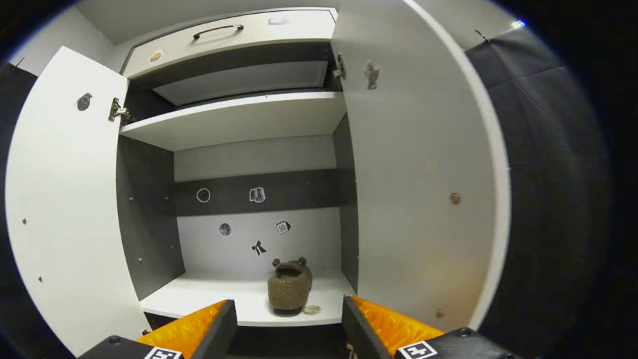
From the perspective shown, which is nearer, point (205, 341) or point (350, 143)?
point (205, 341)

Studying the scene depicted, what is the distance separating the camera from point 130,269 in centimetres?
29.7

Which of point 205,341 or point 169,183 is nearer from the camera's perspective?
point 205,341

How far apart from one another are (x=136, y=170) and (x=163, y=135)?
117 millimetres

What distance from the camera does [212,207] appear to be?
59.3cm

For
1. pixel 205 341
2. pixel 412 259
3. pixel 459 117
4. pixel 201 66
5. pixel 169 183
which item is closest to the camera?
pixel 205 341

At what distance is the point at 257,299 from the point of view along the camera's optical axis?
1.337 feet

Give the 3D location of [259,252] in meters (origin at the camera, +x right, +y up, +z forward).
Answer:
(-0.171, -0.242, 0.596)

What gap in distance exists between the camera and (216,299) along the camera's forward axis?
0.39 metres

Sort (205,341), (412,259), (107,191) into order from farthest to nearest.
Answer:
1. (107,191)
2. (412,259)
3. (205,341)

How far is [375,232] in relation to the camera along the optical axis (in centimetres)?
28.3

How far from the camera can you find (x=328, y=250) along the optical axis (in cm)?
61.9

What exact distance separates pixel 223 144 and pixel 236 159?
72mm

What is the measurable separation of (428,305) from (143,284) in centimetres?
55.0

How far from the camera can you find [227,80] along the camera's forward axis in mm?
500

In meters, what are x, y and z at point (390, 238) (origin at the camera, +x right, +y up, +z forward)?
(0.085, -0.074, 0.238)

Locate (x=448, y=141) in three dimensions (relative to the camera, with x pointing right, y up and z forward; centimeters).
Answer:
(9.3, 3.3, 13.6)

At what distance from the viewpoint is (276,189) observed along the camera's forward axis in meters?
0.63

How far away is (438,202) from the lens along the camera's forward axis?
15.3 centimetres

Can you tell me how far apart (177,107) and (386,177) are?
0.68 m

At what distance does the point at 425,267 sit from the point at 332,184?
49.1 centimetres

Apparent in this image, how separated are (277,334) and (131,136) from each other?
2.360 feet

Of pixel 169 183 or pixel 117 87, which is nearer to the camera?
pixel 117 87
